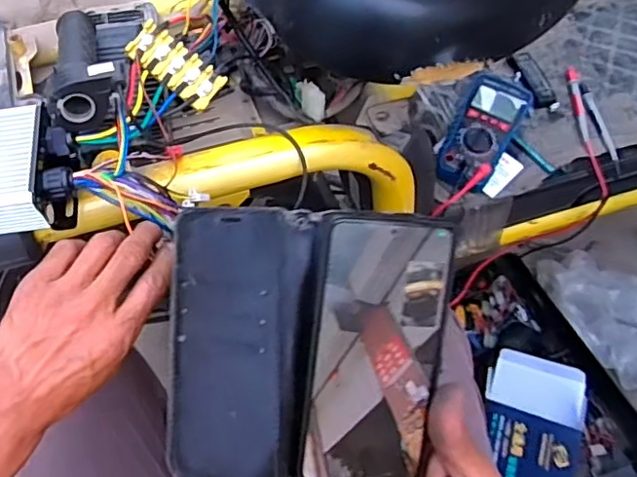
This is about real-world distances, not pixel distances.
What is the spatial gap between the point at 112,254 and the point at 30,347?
8.0 centimetres

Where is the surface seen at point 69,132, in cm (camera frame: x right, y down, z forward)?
(-19.8, -8.3, 42.2)

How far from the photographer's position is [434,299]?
1.160 ft

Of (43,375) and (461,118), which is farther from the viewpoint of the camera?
(461,118)

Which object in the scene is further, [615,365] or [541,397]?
[615,365]

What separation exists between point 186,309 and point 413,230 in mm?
142

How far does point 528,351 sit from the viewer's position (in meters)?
0.926

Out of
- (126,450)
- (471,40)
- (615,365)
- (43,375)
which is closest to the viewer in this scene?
(43,375)

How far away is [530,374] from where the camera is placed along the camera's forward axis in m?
0.894

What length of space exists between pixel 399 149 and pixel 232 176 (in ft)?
0.564

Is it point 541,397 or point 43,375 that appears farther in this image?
point 541,397

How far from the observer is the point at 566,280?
1013 mm

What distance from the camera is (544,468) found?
2.688ft

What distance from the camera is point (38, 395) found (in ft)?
1.188

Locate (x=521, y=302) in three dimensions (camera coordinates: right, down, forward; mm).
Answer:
(308, 93, 1030)

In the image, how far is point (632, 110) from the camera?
2.642 ft

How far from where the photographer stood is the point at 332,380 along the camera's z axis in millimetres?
350

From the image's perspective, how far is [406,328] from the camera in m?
0.354

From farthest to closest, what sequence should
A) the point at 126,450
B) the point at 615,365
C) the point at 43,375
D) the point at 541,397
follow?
1. the point at 615,365
2. the point at 541,397
3. the point at 126,450
4. the point at 43,375

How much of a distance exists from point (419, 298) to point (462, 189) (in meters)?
0.370

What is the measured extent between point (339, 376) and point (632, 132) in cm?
61.2

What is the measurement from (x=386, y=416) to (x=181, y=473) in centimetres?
12.7

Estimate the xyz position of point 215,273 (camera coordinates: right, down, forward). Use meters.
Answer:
(-0.063, 0.020, 0.343)
